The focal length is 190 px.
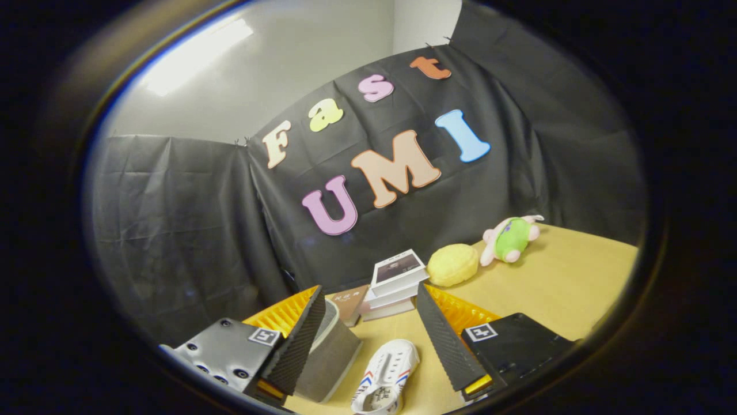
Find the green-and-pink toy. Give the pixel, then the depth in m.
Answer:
(509, 237), 0.412 m

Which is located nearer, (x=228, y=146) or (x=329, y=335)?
(x=329, y=335)

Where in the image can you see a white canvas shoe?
(384, 369)

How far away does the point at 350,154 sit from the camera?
104.0cm

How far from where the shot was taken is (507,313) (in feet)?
0.83

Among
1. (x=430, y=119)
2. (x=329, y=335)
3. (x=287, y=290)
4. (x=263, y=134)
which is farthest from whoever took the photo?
(x=263, y=134)

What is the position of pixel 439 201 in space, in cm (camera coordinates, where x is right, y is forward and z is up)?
(33.0, 90.4, 7.7)

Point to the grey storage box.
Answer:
(328, 357)

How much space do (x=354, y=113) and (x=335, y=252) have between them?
99.3 cm

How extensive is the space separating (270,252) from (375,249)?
2.306 feet

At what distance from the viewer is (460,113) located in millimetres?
782

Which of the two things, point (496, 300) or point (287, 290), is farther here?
point (287, 290)

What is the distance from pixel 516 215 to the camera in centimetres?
71.7

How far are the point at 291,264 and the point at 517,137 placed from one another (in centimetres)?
157.5

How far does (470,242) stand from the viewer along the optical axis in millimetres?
843

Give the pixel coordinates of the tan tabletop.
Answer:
(553,282)

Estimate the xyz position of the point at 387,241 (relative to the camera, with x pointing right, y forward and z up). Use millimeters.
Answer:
(81, 1028, -169)

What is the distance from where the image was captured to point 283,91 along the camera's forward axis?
1079 millimetres

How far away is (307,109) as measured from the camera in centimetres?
111.3

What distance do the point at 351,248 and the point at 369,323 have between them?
2.165ft

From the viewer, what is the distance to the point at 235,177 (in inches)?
45.46
